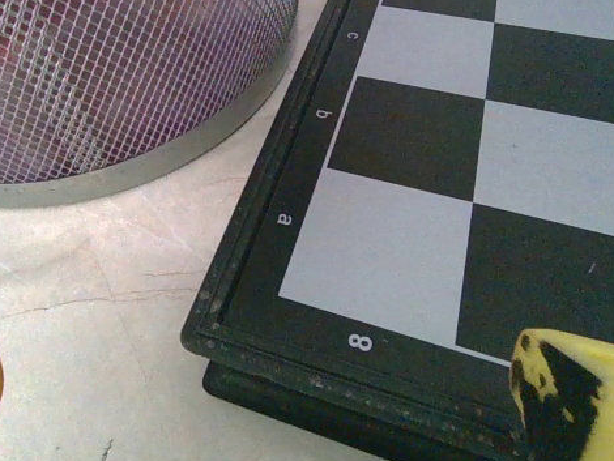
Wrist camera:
* **sideways offset of the bin at <63, 20> from fingertips:** 5.0 cm to the left.
* **Up/down to aim the jaws at the bin at <63, 20> (camera frame):** Up.
